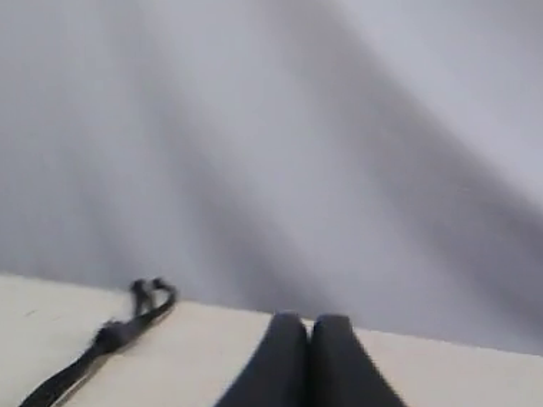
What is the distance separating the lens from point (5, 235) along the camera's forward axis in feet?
3.88

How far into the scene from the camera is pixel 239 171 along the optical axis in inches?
39.62

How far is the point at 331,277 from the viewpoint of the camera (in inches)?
39.67

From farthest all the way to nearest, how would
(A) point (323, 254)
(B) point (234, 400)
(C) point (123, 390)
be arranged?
(A) point (323, 254) > (C) point (123, 390) > (B) point (234, 400)

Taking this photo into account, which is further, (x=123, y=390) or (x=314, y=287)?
(x=314, y=287)

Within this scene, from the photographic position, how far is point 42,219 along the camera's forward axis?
3.763ft

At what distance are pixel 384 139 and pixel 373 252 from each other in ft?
0.53

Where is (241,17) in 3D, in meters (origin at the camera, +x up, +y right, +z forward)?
(0.249, -0.040, 0.943)

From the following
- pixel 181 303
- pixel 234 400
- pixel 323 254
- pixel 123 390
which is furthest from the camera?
pixel 323 254

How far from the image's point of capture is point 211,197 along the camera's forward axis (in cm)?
103.2

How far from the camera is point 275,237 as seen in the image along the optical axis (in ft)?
3.34

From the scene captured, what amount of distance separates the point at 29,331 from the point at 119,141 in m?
0.43

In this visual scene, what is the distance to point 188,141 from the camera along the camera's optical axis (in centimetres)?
102.0

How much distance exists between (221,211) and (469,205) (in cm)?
35.1

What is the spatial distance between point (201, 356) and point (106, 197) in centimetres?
50.6

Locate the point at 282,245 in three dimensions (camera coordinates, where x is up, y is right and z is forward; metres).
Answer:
(-0.061, 0.017, 1.017)

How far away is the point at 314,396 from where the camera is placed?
0.10 metres

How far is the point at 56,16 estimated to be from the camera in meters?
1.03

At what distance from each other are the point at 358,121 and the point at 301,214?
158 mm

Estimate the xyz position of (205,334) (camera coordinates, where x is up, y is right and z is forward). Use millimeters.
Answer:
(-127, -63, 687)

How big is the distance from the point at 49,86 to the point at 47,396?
0.62 meters

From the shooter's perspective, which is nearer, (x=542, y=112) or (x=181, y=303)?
(x=181, y=303)
